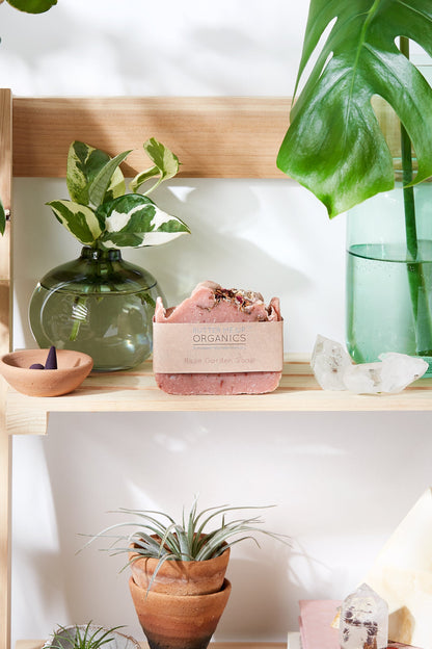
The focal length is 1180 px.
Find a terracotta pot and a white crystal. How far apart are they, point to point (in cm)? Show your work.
Terracotta pot: at (181, 574), depth ≈ 78.9 cm
White crystal: at (363, 373), depth ≈ 75.5 cm
Gap in the image plane ≈ 17.9 cm
Depth gap = 78.9 - 75.5 = 3.4 cm
Straight-line distance = sqrt(gap in the image plane^2 + depth gap^2) = sqrt(17.9^2 + 3.4^2) = 18.2 cm
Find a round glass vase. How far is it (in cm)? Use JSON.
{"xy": [97, 309], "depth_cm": 77.7}
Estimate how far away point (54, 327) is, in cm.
78.4
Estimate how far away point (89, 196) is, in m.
0.795
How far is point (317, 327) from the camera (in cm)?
86.2
